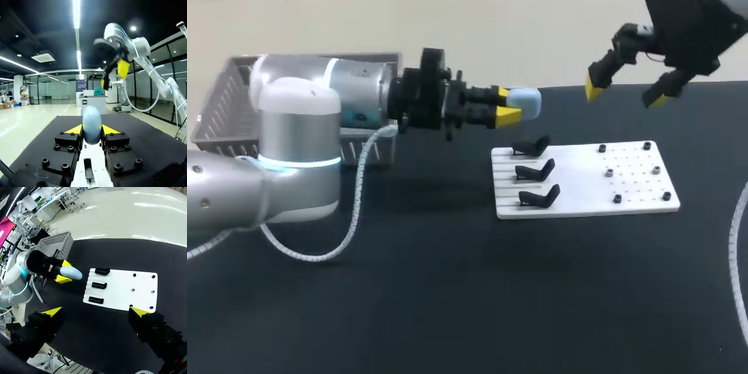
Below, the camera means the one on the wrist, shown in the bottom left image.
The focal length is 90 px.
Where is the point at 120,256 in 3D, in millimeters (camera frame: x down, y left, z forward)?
(-106, -121, 380)

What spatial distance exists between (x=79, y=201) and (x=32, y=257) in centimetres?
398.5

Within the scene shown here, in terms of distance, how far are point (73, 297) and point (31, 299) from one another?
369mm

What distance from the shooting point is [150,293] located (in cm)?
28.5

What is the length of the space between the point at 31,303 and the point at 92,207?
9.458 ft

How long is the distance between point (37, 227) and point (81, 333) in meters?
2.75

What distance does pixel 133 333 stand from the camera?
0.27 m

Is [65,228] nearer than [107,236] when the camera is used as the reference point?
No

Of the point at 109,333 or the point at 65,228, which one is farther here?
the point at 65,228

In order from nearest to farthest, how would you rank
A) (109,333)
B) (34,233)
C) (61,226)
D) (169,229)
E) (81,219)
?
(109,333) < (169,229) < (34,233) < (81,219) < (61,226)

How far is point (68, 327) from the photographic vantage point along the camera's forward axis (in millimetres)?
366

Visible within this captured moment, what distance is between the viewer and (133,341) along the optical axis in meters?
0.26

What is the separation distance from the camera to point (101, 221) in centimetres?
167.3

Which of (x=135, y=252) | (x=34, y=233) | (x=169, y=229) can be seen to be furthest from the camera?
(x=34, y=233)

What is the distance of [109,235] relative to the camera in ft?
4.77

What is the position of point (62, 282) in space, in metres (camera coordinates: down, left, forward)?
(0.005, 0.084, 0.237)

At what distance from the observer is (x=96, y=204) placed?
6.857ft

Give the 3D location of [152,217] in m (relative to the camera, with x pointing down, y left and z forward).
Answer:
(-1.318, -1.197, 1.216)

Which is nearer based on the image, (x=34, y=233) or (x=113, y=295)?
(x=113, y=295)

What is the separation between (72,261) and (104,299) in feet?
0.90

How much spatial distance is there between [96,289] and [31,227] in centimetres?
322.6

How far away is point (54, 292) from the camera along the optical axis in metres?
0.46

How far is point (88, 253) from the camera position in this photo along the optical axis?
449 millimetres
